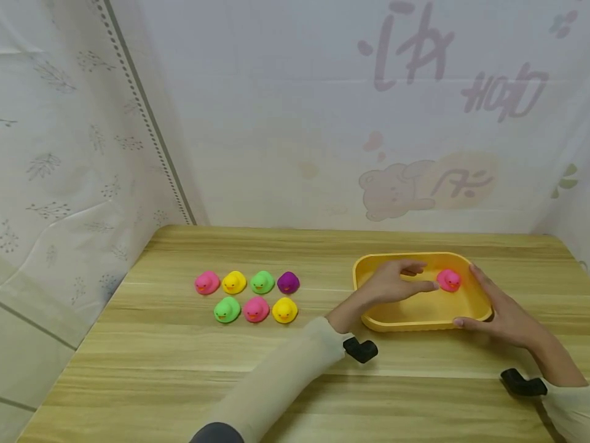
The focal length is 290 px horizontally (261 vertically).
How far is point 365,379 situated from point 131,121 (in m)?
0.634

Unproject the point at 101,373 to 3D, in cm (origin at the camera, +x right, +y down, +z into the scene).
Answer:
(-31.0, 27.3, 50.6)

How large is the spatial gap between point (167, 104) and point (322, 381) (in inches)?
22.34

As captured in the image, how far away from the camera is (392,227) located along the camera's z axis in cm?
68.1

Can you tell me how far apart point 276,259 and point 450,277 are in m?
0.374

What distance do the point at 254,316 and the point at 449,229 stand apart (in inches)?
19.79

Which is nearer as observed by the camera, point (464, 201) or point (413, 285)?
point (413, 285)

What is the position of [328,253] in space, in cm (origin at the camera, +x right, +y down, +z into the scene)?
(7.8, 8.2, 66.4)

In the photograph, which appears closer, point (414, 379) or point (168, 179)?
point (414, 379)

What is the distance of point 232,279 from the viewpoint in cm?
58.5

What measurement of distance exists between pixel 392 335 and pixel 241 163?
0.461 metres

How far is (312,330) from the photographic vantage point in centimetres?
40.5

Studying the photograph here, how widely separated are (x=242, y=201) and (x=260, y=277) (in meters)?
0.197

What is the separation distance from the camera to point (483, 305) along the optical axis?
504 mm

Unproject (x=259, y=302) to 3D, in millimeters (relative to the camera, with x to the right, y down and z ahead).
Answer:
(-65, 167, 544)

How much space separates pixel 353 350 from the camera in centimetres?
41.5

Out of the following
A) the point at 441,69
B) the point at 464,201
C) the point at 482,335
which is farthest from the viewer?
the point at 464,201

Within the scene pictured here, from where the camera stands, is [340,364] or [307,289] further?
[307,289]

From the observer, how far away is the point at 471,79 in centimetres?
43.4

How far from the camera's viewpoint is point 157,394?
1.539 feet

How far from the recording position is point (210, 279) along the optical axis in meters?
0.591

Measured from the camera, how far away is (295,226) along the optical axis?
701 mm

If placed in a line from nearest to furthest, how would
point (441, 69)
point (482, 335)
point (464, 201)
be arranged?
1. point (441, 69)
2. point (482, 335)
3. point (464, 201)
